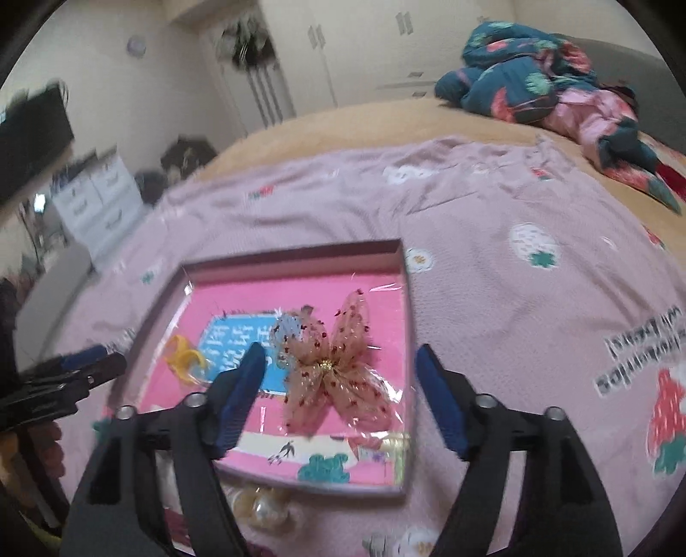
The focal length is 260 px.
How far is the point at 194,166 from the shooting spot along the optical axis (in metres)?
1.736

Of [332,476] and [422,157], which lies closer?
[332,476]

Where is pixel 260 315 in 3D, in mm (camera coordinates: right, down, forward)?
(-87, 37, 273)

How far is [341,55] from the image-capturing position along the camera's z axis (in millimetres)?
1713

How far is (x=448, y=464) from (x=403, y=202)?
32.8 cm

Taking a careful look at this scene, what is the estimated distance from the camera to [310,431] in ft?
0.584

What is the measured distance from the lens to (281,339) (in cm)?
20.0

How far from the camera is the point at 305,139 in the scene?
845mm

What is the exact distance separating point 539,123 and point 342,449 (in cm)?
109.1

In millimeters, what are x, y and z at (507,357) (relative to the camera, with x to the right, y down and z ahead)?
(135, 62, 175)

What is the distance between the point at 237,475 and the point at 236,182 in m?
0.624

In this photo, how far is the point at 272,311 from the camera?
0.898 ft

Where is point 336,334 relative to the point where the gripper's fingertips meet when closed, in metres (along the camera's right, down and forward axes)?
(-0.005, 0.004, 0.071)

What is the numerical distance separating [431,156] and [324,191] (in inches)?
8.65

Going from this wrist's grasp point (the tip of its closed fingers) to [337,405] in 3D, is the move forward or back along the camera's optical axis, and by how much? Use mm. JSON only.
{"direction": "forward", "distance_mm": 49}

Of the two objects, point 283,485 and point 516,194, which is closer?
point 283,485

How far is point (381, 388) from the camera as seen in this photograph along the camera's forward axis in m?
0.179

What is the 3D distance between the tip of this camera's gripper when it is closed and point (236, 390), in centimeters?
6.1

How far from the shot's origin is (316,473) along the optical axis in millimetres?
154

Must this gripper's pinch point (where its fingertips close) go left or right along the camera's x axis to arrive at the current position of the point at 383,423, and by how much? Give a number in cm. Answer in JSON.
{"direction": "right", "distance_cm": 3.0}

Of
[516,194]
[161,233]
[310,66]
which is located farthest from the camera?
[310,66]

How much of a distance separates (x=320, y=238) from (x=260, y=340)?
0.517ft

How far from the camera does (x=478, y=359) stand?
18.3cm

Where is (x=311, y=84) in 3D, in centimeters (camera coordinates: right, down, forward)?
(-27.8, -184.3, 194.2)

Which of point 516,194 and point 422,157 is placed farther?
point 422,157

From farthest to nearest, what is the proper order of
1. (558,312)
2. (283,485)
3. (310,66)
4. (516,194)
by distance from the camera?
(310,66), (516,194), (558,312), (283,485)

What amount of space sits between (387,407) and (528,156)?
1.840 ft
